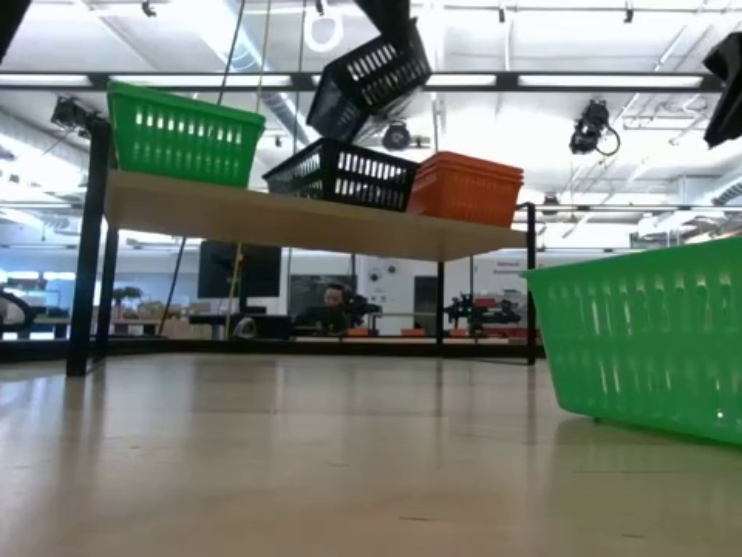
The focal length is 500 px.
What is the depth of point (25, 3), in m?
0.405
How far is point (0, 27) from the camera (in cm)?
39.5
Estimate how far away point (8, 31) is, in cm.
40.1
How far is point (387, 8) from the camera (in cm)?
45.2
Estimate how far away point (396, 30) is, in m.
0.468
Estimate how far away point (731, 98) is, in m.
0.337
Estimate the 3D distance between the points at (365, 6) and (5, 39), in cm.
29.1
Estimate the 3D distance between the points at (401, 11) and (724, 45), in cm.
27.3
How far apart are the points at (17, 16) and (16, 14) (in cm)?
0.2
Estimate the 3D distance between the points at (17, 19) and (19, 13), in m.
0.005
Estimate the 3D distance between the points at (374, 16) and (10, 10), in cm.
28.8
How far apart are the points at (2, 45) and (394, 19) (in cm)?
31.6
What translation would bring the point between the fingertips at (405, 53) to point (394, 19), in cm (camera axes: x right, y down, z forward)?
-0.7, -1.8, -2.9
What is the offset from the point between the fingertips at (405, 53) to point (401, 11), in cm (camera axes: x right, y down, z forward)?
-0.2, -2.5, -2.9
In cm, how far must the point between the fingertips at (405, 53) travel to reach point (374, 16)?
4.3
